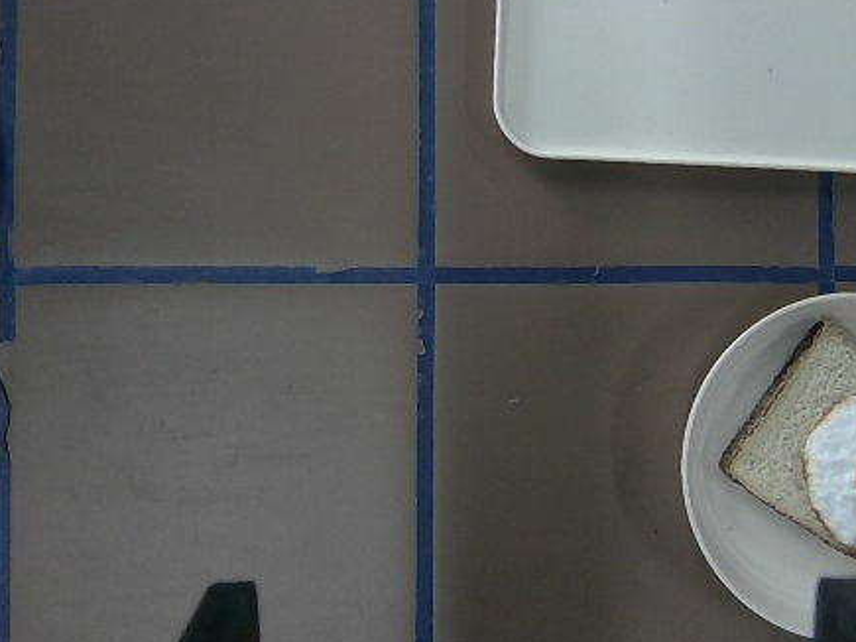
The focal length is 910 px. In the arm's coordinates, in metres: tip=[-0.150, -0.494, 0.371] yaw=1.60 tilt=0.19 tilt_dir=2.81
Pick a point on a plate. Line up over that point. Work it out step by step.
Plate: pixel (764, 558)
Spot straight below the gripper: (443, 418)
Offset right in the image ≈ 0.185 m
Offset up in the image ≈ -0.084 m
Image right, in the arm's axes = (cos(yaw), sin(yaw)) = (cos(1.60), sin(1.60)) = (-0.029, 1.000)
Image up, in the arm's axes = (-sin(yaw), cos(yaw)) = (-1.000, -0.029)
Move = offset right × image right + offset up × image up = 0.185 × (-0.029, 1.000) + (-0.084) × (-1.000, -0.029) = (0.079, 0.187) m
Goal = tip + move = (-0.150, -0.494) + (0.079, 0.187) = (-0.071, -0.307) m
Distance to move = √(0.079² + 0.187²) = 0.203 m
Lined up already (within 0.02 m)? 0.203 ≥ 0.02, so no
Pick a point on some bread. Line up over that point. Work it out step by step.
Bread: pixel (827, 371)
Spot straight below the gripper: (443, 418)
Offset right in the image ≈ 0.220 m
Offset up in the image ≈ 0.024 m
Image right, in the arm's axes = (cos(yaw), sin(yaw)) = (cos(1.60), sin(1.60)) = (-0.029, 1.000)
Image up, in the arm's axes = (-sin(yaw), cos(yaw)) = (-1.000, -0.029)
Move = offset right × image right + offset up × image up = 0.220 × (-0.029, 1.000) + 0.024 × (-1.000, -0.029) = (-0.030, 0.219) m
Goal = tip + move = (-0.150, -0.494) + (-0.030, 0.219) = (-0.180, -0.275) m
Distance to move = √((-0.030)² + 0.219²) = 0.221 m
Lined up already (within 0.02 m)? 0.221 ≥ 0.02, so no
